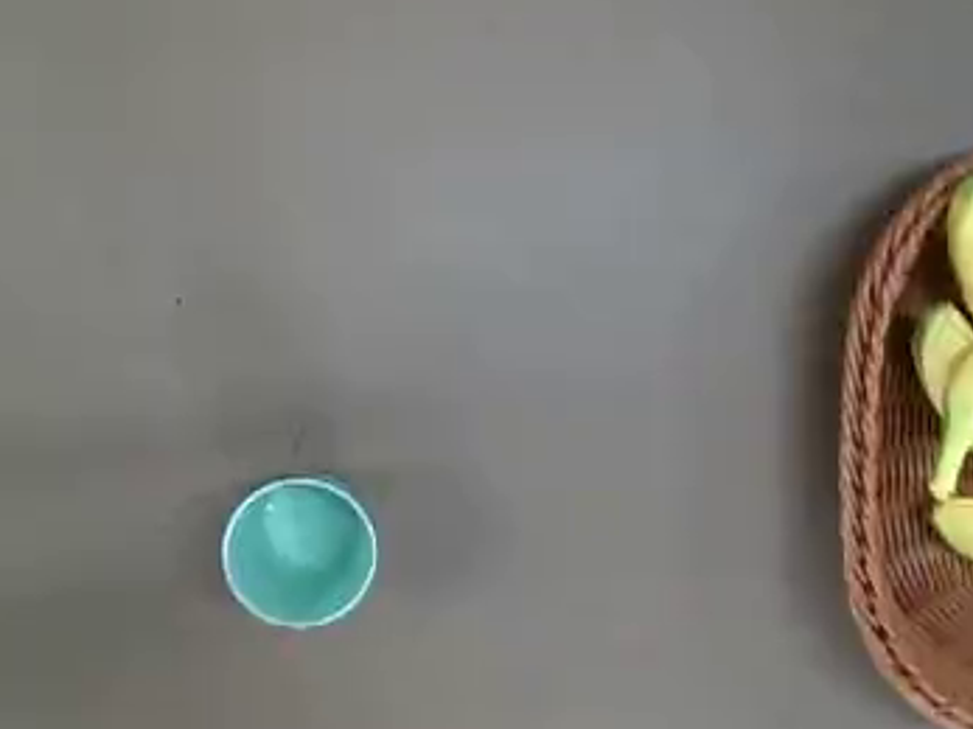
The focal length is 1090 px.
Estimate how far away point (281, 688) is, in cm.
63.8
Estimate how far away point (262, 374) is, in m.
0.62
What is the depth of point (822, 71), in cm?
63.3
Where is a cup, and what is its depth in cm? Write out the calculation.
Position in the image: (295, 550)
Edges: (220, 553), (377, 553)
Apparent span = 377 - 220 = 157 px
True span: about 8.2 cm
Distance from the camera = focal length * true span / apparent span = 1090 * 8.2 / 157 = 56.9 cm
